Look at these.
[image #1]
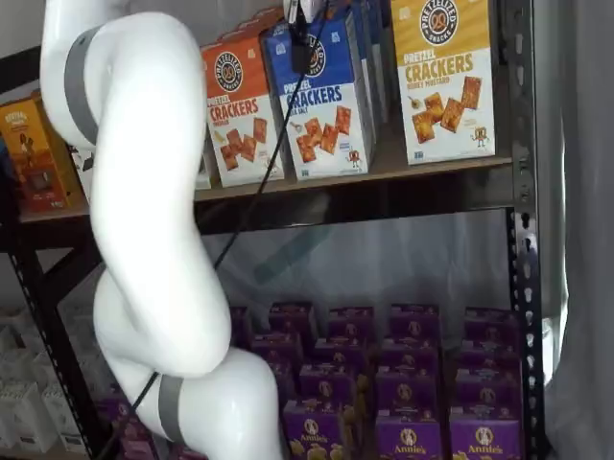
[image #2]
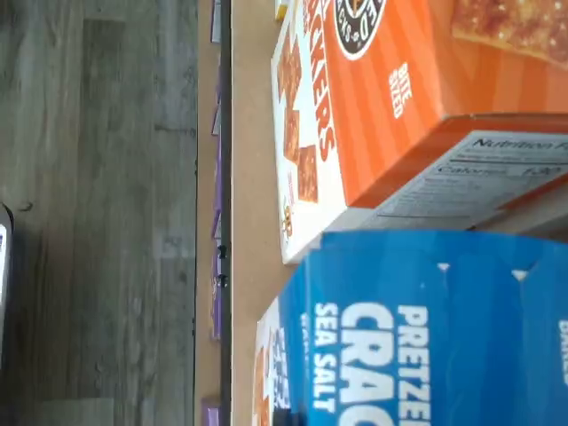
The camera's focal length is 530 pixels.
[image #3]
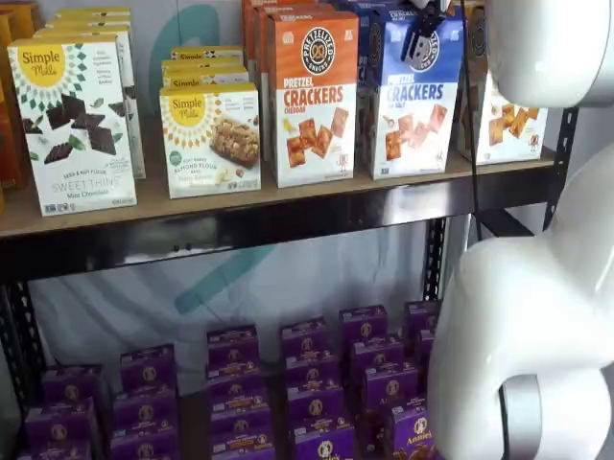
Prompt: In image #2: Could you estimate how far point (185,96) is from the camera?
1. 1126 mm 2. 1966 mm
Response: 1

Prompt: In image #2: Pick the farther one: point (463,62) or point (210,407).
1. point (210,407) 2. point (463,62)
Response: 1

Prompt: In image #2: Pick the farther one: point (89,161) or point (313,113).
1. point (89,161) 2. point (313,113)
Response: 1

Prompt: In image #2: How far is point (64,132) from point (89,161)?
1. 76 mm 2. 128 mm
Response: 1

